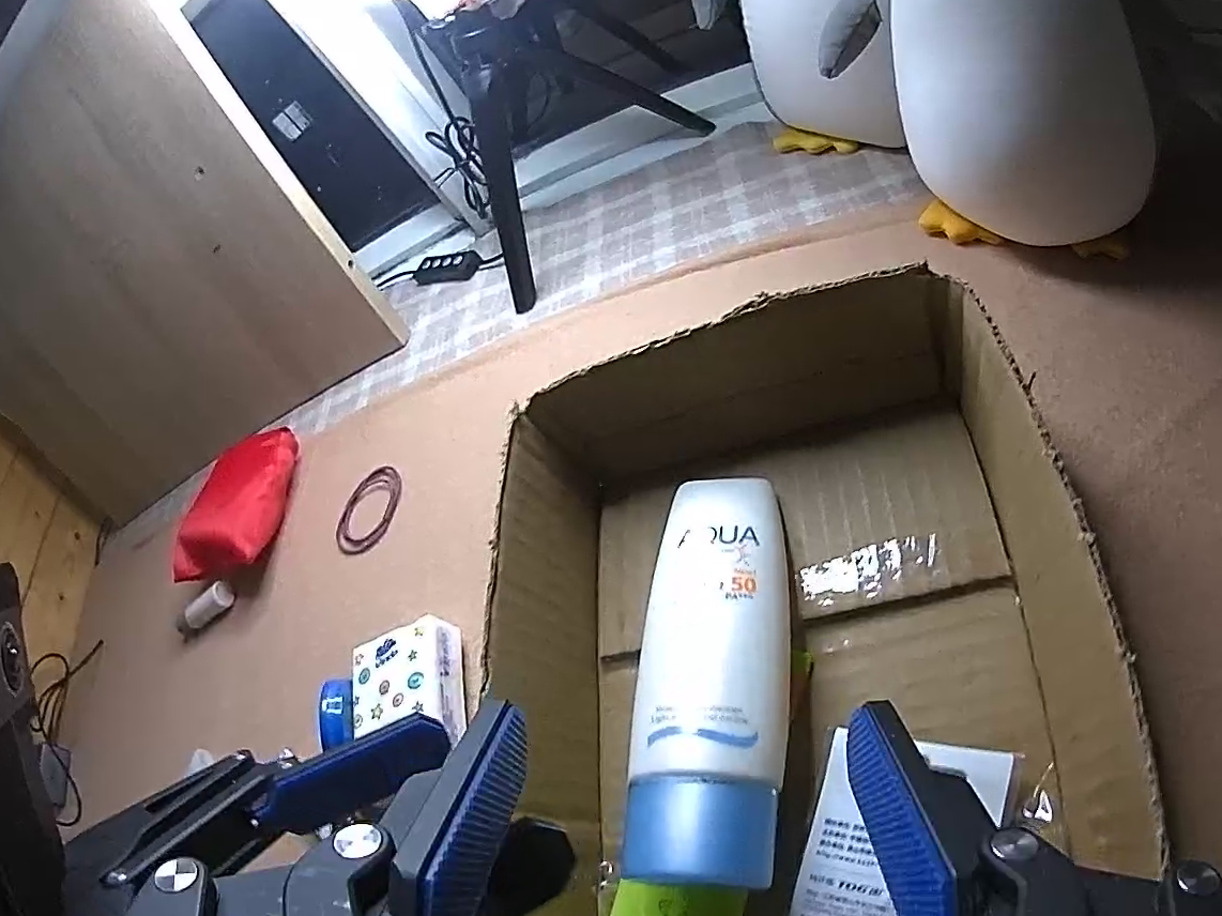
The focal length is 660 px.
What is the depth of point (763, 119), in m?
0.39
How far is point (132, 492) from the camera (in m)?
0.56
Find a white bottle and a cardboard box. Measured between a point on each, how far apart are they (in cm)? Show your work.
White bottle: at (707, 753), depth ≈ 17.5 cm
Cardboard box: at (950, 590), depth ≈ 20.7 cm
Offset in the image plane ≈ 9.2 cm
Depth offset = 20.7 - 17.5 = 3.2 cm
Distance = sqrt(offset in the image plane^2 + depth offset^2) = sqrt(9.2^2 + 3.2^2) = 9.7 cm
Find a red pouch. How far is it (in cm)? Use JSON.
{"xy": [231, 521], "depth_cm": 36.4}
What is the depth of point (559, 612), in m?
0.23
